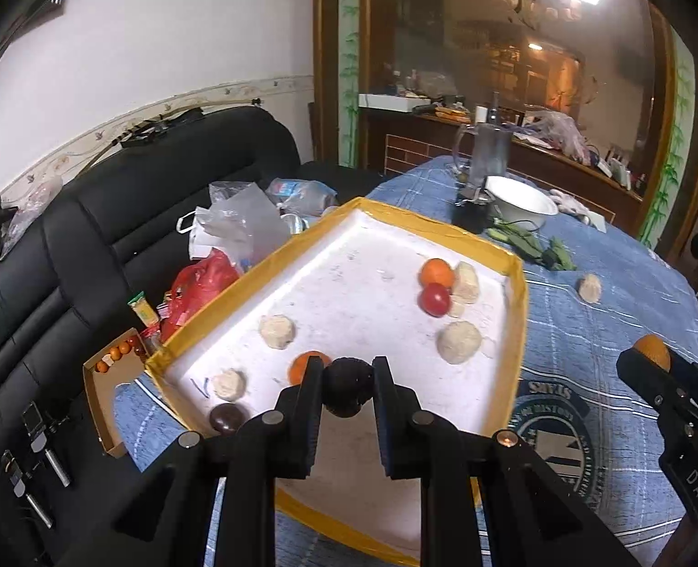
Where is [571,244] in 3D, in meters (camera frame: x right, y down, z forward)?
(0.377, -0.070, 0.362)

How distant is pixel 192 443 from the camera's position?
0.059m

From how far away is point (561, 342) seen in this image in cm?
21.9

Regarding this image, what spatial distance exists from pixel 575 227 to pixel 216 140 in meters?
1.000

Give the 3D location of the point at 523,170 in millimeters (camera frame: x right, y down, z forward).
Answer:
(556, -365, 721)

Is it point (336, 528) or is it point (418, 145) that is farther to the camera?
point (418, 145)

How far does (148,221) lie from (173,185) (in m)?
0.131

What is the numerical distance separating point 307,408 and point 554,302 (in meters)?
0.309

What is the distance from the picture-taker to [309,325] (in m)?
0.228

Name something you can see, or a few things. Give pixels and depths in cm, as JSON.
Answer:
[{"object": "dark round fruit", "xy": [347, 386], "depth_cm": 10.4}, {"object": "red fruit", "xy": [436, 299], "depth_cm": 23.1}, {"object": "tray", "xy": [516, 302], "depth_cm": 23.0}]

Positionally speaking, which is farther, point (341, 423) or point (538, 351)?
point (538, 351)

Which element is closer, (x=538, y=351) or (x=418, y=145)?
(x=538, y=351)

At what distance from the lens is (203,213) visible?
20.07 inches

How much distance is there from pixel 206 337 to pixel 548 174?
0.969 m

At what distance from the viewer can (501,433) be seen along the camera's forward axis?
0.062 metres

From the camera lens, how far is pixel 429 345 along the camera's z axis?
0.220m

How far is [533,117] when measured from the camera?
696 mm

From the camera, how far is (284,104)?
3.707 feet
